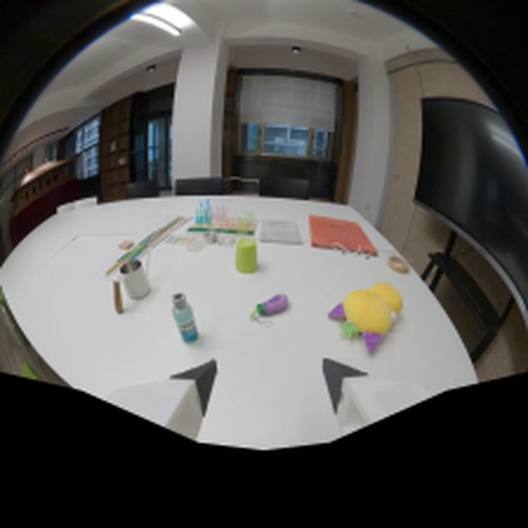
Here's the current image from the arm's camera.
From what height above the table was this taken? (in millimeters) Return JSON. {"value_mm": 363}
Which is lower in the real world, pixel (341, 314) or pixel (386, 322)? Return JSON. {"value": "pixel (341, 314)"}
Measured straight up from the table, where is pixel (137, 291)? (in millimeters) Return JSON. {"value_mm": 25}
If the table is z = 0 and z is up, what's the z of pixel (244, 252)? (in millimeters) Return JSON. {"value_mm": 70}
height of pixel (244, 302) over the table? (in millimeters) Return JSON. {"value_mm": 0}
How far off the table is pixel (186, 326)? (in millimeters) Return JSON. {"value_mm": 55}
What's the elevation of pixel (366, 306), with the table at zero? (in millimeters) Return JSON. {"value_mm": 82}
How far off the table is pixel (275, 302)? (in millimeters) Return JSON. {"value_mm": 29}
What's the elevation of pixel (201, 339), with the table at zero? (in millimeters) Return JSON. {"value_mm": 0}
